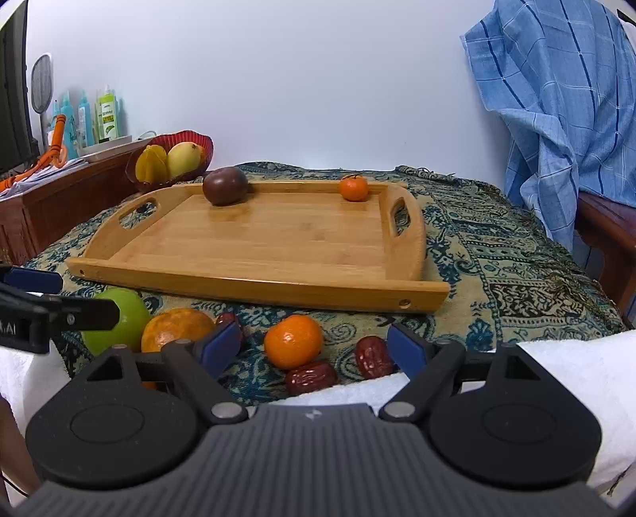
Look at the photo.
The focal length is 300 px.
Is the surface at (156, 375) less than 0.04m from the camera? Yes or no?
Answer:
no
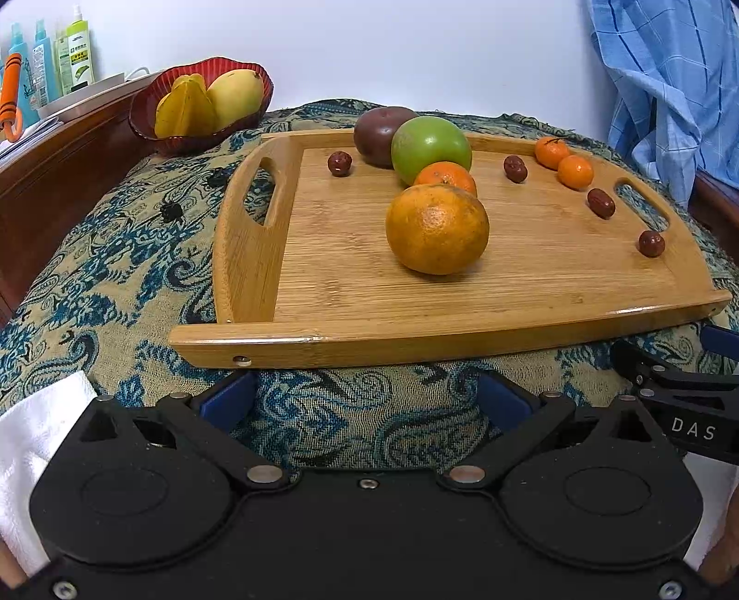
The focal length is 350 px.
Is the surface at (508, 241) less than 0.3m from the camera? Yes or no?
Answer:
yes
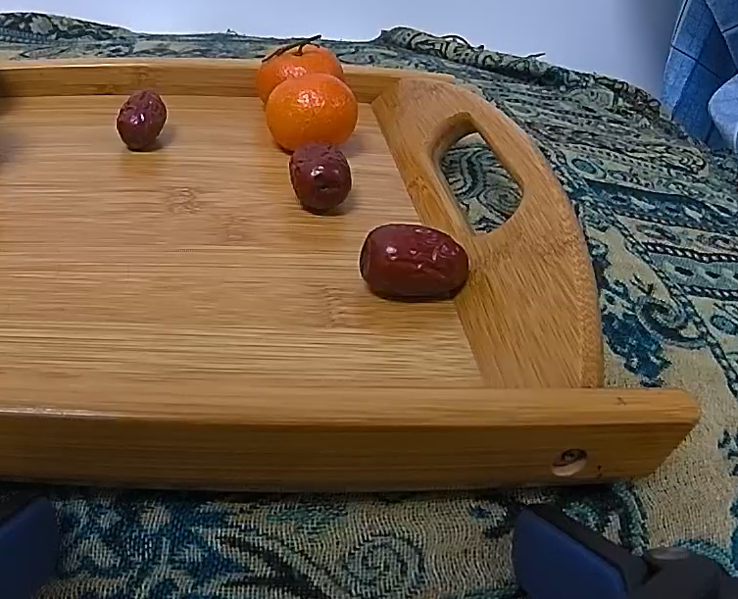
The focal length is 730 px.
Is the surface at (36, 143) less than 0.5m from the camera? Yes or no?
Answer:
yes
